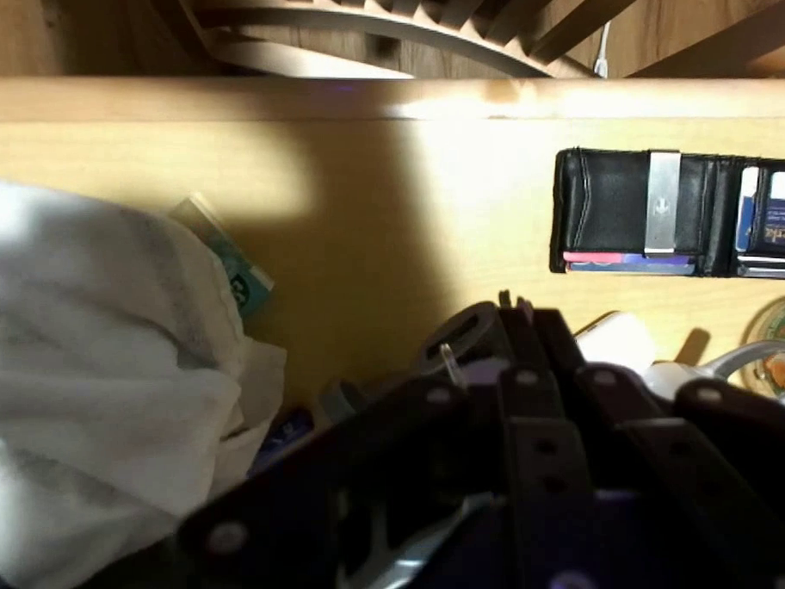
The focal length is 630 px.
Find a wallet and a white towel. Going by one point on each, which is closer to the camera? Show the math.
Wallet: at (661, 211), depth ~ 41.4 cm
White towel: at (52, 340), depth ~ 27.5 cm
Compare the depths: 27.5 < 41.4
Answer: white towel
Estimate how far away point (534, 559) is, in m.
0.073
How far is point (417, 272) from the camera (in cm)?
41.2
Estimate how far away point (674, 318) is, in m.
0.444
